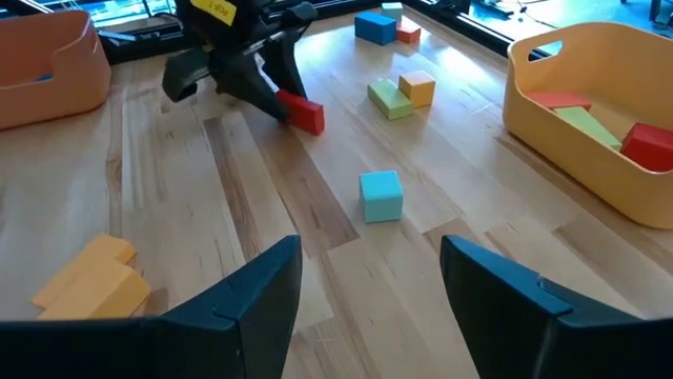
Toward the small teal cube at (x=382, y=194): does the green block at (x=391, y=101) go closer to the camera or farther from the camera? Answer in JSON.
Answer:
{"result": "closer"}
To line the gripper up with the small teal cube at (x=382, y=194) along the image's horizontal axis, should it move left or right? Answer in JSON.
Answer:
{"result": "right"}
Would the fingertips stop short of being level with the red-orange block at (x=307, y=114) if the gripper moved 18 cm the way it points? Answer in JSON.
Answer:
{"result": true}
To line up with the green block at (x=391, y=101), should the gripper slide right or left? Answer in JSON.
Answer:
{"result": "right"}
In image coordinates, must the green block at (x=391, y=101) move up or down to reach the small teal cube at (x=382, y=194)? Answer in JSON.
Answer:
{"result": "down"}
